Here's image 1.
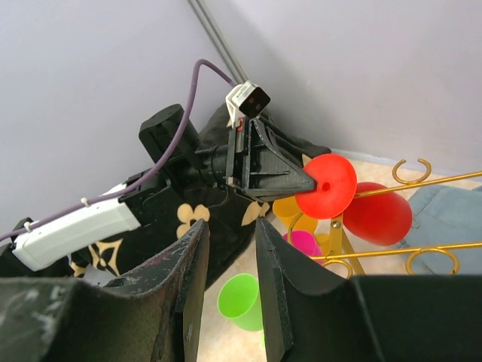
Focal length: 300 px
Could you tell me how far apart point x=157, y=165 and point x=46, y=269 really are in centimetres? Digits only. 26
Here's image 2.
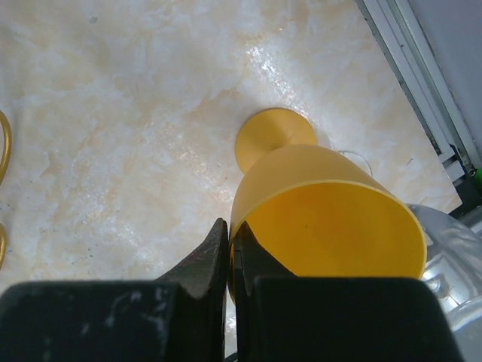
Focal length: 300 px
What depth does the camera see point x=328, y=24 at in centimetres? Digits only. 24
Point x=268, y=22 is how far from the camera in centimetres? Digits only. 24
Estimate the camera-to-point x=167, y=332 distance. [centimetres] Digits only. 3
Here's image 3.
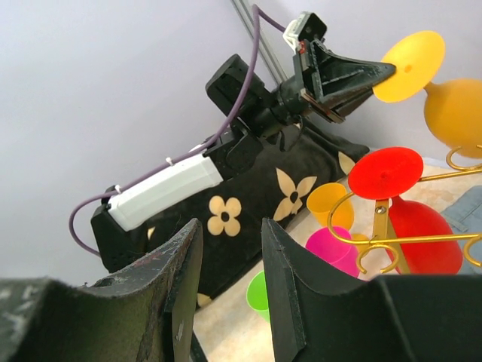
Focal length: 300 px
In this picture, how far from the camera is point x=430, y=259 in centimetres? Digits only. 34
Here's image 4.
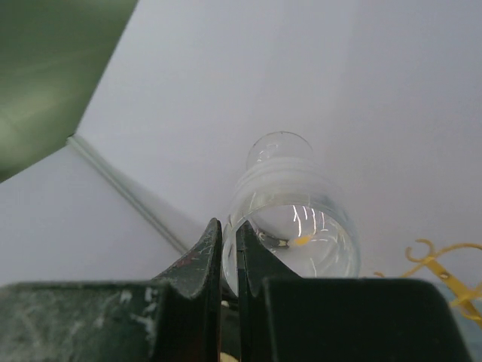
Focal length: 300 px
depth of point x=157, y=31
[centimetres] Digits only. 66
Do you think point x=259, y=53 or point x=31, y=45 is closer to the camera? point x=259, y=53
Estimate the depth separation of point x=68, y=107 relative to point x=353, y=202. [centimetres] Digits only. 135
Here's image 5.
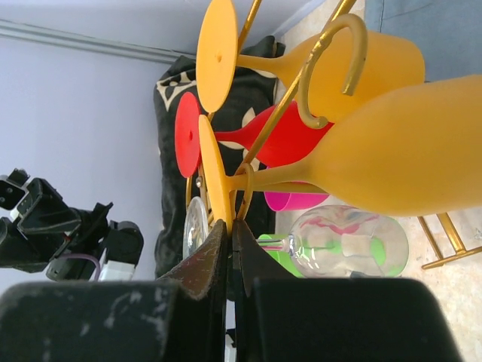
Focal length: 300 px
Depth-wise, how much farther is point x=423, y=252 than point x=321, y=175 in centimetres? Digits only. 28
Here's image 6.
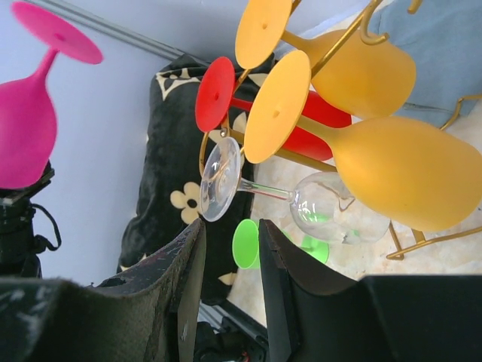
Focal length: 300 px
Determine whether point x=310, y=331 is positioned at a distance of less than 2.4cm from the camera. no
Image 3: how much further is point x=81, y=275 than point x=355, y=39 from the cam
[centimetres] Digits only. 18
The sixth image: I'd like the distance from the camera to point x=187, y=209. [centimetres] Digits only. 75
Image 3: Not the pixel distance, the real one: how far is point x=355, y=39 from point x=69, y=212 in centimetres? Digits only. 84
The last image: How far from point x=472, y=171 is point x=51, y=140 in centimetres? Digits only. 38
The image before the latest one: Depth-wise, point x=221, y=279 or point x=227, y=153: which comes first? point x=221, y=279
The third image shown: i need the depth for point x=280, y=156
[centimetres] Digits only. 79
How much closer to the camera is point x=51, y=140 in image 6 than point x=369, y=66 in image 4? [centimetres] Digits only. 19
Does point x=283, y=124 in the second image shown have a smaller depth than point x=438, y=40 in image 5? yes
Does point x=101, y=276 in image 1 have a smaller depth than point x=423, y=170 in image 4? no
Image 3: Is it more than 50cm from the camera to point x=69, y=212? yes
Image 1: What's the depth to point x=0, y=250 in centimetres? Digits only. 42
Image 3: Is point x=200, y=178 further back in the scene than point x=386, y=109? no
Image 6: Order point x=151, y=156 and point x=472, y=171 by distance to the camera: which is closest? point x=472, y=171
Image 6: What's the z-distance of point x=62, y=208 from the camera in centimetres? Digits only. 79
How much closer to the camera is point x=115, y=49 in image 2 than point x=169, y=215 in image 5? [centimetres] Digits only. 57
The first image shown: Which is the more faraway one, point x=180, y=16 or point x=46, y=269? point x=180, y=16
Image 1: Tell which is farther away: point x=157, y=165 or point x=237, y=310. point x=237, y=310
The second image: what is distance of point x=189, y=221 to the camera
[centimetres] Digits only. 30
